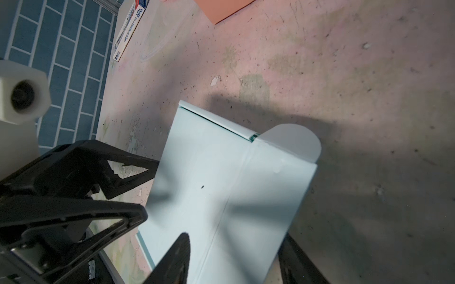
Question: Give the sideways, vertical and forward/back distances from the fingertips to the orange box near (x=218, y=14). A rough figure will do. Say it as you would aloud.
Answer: One centimetre to the left, fourteen centimetres up, eighteen centimetres forward.

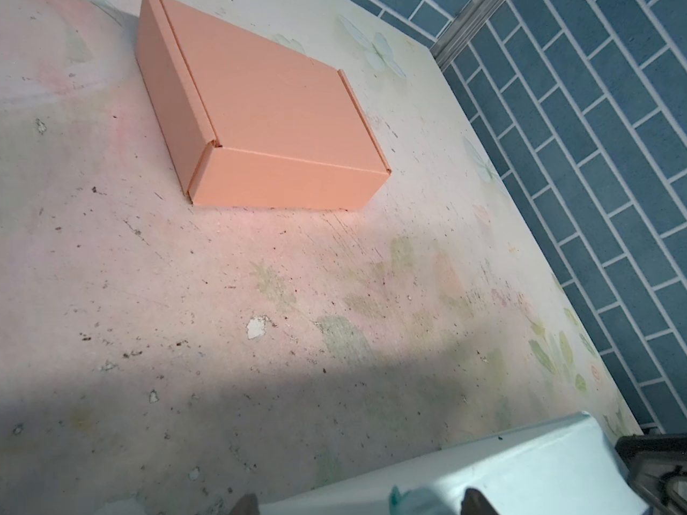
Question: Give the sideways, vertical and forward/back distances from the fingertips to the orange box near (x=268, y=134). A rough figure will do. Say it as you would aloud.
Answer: Five centimetres to the left, seven centimetres up, seventeen centimetres forward.

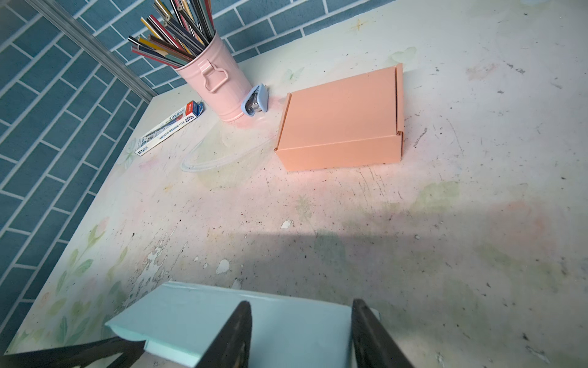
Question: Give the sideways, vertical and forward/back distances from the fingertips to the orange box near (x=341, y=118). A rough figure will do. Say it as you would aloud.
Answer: Five centimetres to the right, five centimetres up, twenty centimetres forward.

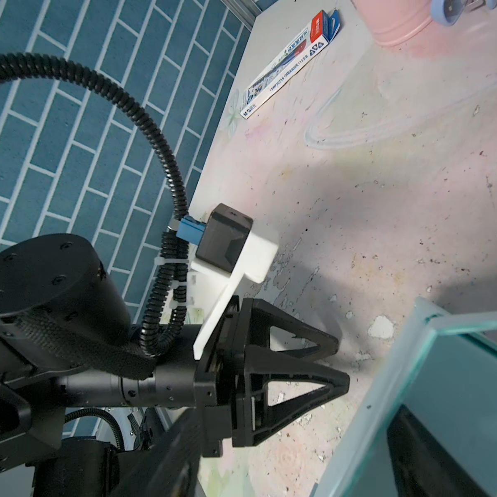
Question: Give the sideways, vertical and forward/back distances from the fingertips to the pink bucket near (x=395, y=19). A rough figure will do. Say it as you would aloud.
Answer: Eleven centimetres to the right, sixteen centimetres up, twenty-eight centimetres forward.

